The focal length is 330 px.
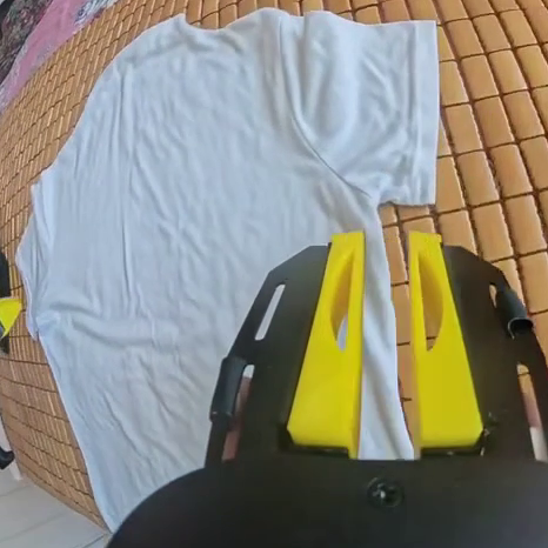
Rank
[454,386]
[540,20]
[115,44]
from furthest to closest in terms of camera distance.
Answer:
1. [115,44]
2. [540,20]
3. [454,386]

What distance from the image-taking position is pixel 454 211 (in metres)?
0.19

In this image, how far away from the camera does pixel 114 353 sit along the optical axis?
33.9 cm

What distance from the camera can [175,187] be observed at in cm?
30.6

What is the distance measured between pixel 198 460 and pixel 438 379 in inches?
11.61

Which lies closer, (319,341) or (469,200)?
(319,341)

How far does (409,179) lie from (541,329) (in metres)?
0.13

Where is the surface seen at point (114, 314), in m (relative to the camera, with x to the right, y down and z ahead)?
(-0.168, 0.044, 0.339)

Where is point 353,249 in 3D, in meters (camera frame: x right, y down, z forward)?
(0.025, -0.008, 0.103)

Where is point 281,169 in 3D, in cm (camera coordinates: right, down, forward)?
(0.4, -7.9, 24.8)

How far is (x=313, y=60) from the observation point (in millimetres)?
232

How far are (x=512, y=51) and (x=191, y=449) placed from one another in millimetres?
434

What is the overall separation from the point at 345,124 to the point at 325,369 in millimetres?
201

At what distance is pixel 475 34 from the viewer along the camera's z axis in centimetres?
17.5

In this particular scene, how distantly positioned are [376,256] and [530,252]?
10.2cm

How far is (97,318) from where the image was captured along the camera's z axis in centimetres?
35.3

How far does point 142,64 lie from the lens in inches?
13.44

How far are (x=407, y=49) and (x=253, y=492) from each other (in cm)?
27.3

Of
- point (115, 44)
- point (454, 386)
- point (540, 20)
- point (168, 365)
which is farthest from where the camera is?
point (115, 44)

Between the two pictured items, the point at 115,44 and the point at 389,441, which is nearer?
the point at 389,441

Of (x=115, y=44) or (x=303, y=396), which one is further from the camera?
(x=115, y=44)

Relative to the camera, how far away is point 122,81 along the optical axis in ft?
1.18

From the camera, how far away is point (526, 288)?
16.4 centimetres
